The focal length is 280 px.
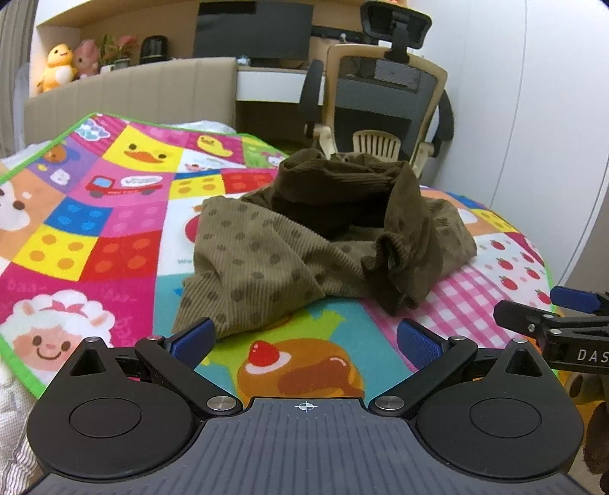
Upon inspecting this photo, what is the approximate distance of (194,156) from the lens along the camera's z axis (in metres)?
0.69

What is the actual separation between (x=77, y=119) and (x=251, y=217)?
1.57 m

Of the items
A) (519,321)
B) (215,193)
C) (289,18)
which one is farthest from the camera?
(289,18)

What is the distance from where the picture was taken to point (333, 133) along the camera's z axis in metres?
1.01

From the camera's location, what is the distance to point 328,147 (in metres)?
1.01

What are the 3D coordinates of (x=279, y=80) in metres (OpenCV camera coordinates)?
(-0.121, -0.807, 1.177)

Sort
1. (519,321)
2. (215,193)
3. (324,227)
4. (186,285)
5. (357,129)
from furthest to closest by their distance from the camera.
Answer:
(357,129) > (215,193) > (324,227) > (186,285) > (519,321)

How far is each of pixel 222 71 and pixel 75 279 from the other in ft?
3.96

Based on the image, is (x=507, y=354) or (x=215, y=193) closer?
(x=507, y=354)

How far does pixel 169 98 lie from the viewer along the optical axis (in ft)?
3.60

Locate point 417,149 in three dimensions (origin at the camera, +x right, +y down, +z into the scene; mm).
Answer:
(452, -406, 1034)

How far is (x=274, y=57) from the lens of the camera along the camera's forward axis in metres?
1.37

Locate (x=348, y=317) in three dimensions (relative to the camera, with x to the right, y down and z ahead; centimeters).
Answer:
(3.8, 5.8, 24.3)

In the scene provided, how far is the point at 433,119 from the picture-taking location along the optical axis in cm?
100.3

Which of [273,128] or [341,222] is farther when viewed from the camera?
[273,128]

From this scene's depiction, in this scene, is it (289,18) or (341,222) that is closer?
(341,222)

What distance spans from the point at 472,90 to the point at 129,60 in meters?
1.72

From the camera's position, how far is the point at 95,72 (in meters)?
1.21

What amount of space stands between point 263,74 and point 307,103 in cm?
45.0

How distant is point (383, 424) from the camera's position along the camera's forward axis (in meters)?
0.05

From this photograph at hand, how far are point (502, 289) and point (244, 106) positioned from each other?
1.55 meters

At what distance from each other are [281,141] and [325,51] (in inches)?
26.93

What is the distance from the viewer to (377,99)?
932mm
